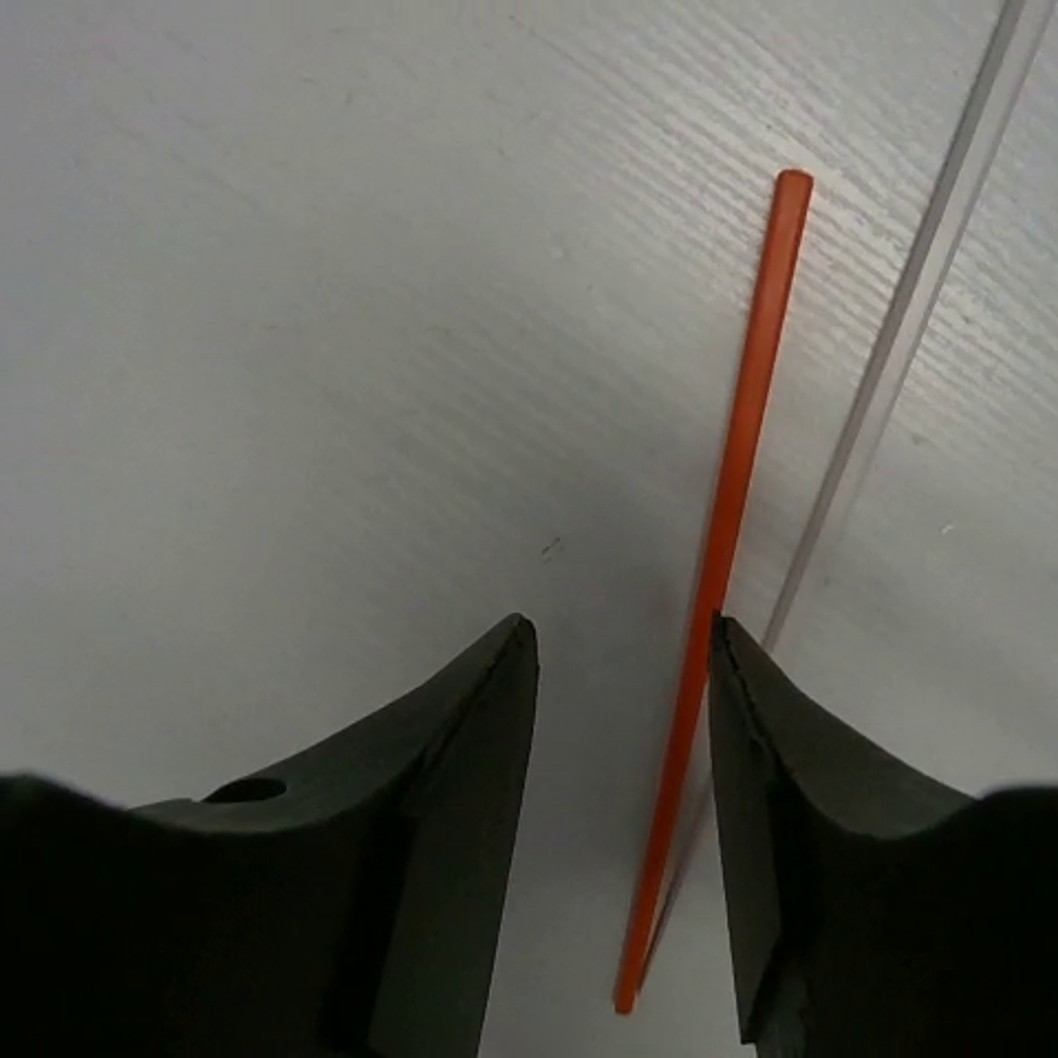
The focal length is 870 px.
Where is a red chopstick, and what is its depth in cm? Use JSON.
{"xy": [796, 186], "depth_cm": 16.2}
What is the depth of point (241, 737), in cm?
19.5
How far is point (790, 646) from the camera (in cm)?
18.4
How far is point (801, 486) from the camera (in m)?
0.177
